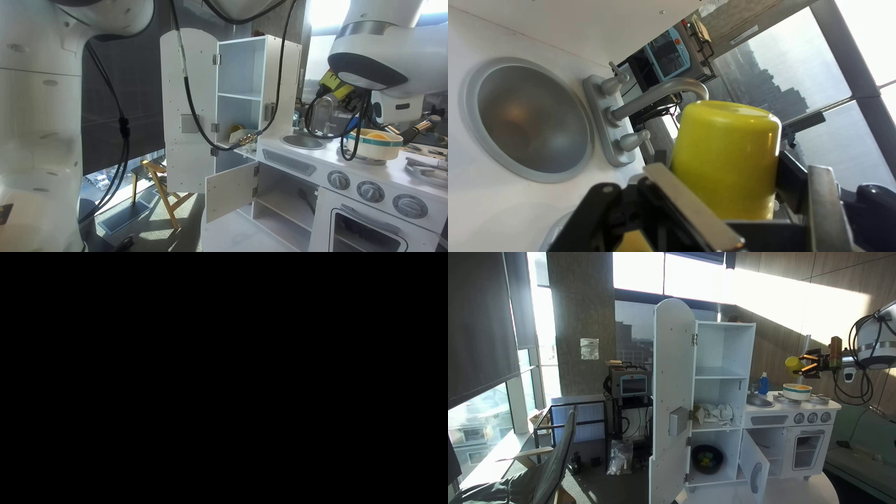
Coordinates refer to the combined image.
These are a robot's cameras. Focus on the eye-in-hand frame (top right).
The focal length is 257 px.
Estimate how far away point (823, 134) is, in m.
3.169
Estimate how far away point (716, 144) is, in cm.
12.1
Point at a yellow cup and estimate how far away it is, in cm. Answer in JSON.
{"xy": [726, 157], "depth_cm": 12.0}
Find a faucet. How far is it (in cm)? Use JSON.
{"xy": [648, 98], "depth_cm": 38.4}
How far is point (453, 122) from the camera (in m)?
0.226
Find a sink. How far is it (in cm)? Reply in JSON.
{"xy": [532, 122], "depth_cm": 31.3}
